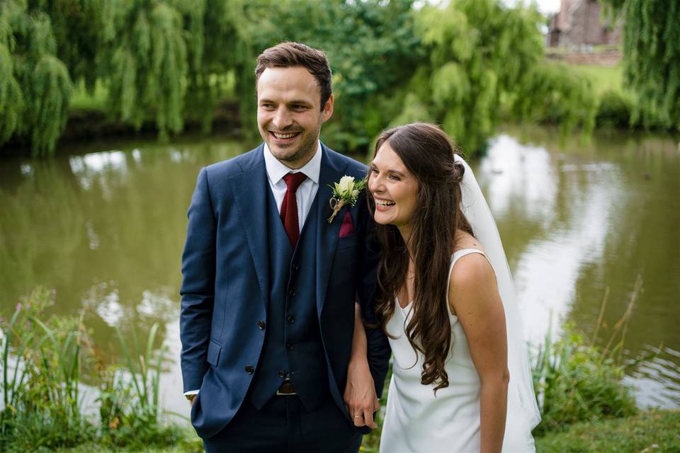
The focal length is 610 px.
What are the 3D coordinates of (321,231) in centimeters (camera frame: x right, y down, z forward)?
(-6, 2, 201)

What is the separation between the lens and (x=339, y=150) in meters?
15.5

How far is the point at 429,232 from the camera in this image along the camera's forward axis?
197 centimetres

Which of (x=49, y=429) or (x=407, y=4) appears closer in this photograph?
(x=49, y=429)

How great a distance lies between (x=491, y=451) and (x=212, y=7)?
44.0 feet

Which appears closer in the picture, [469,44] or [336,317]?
[336,317]

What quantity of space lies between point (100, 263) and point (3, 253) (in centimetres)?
128

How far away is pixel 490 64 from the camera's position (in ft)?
41.3

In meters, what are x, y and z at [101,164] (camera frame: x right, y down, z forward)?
(-5.09, -1.32, 12.95)

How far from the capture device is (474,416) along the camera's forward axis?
2.04m

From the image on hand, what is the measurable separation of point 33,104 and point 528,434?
9622mm

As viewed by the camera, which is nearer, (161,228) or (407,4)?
(161,228)

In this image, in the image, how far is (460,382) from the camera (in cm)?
204

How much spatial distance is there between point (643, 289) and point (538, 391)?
3603 mm

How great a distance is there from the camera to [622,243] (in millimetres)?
8547

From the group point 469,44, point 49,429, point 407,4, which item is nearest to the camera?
point 49,429

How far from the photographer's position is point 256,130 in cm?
1617

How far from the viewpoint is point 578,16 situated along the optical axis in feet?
123

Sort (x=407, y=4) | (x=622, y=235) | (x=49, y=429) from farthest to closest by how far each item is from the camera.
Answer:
(x=407, y=4) → (x=622, y=235) → (x=49, y=429)

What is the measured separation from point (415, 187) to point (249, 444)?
3.31ft

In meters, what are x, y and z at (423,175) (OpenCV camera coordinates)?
(0.27, -0.17, 1.95)

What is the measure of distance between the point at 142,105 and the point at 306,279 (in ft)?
37.0

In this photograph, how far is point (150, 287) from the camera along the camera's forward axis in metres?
6.96
